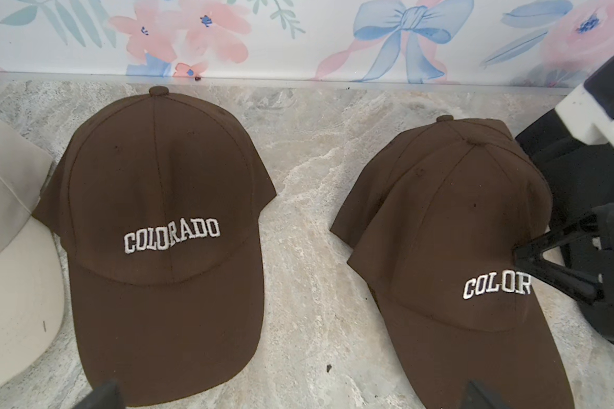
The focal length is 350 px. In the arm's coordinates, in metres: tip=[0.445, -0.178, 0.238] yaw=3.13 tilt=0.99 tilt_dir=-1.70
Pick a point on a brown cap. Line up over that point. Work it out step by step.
Brown cap: pixel (445, 212)
Spot straight below the gripper: (246, 399)
Error right in the image ~ 0.148 m
Error up in the image ~ 0.125 m
Image right, in the arm's axes = (cos(yaw), sin(yaw)) = (cos(3.13), sin(3.13)) = (-1.000, 0.012)
Image up, in the arm's axes = (-sin(yaw), cos(yaw)) = (-0.012, -1.000)
Move = error right * image right + error up * image up = 0.148 * (-1.000, 0.012) + 0.125 * (-0.012, -1.000) = (-0.149, -0.123) m
Goal = tip + move = (0.445, -0.178) + (-0.149, -0.123) = (0.296, -0.301) m
Distance to move = sqrt((-0.149)**2 + (-0.123)**2) = 0.193 m
Lined up before moving (within 0.02 m)? 0.193 >= 0.02, so no
